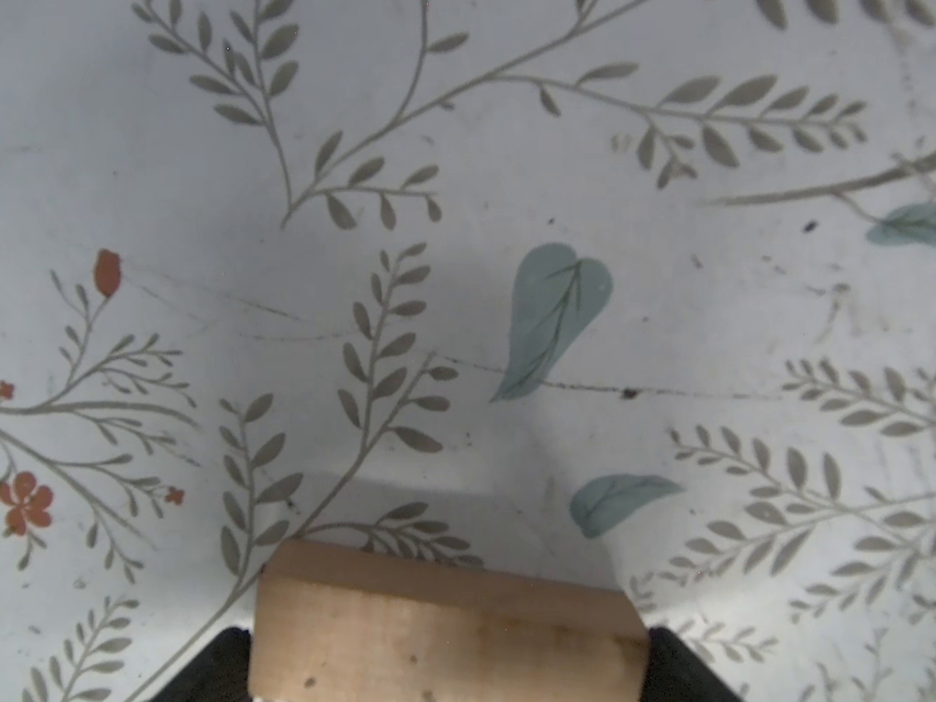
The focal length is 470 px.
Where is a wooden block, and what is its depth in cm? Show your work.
Position in the image: (381, 635)
Opposite edges: (256, 615), (642, 678)
Size in the image = sqrt((642 - 256)^2 + (678 - 615)^2) = 391 px
Physical size ≈ 7.4 cm
Depth = focal length * physical size / size in the image = 470 * 7.4 / 391 = 8.9 cm
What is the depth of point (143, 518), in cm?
10.2
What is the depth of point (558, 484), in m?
0.100
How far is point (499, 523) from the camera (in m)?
0.101
